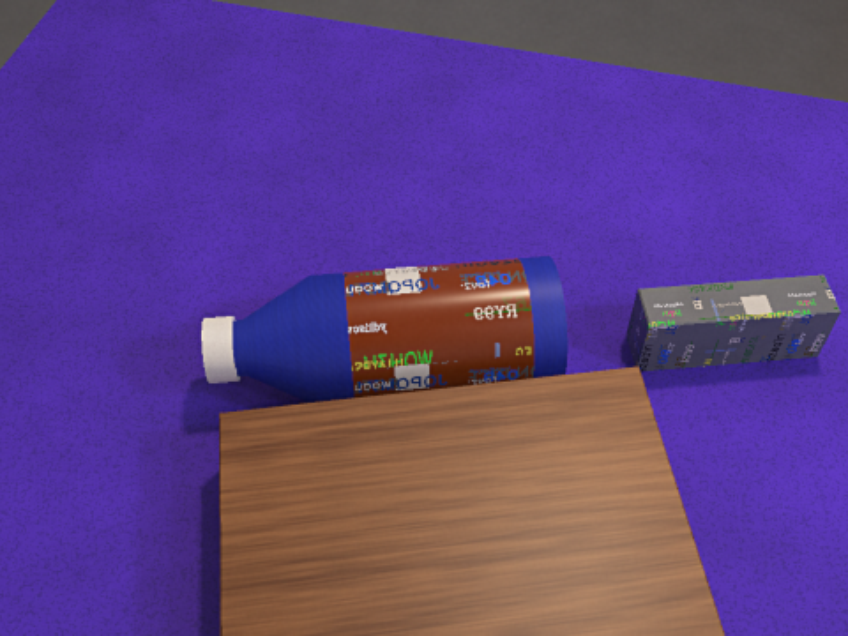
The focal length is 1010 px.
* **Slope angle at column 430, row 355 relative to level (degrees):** 58 degrees
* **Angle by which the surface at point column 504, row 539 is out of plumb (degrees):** 90 degrees
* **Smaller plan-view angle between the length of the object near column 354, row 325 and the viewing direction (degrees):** 84 degrees
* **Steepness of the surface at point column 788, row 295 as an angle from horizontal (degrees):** 0 degrees
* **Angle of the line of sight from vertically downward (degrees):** 38 degrees
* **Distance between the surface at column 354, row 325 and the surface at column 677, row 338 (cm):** 15.5 cm
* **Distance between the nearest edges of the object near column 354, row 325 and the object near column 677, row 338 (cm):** 4.2 cm
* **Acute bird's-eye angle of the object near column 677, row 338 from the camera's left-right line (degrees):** 6 degrees
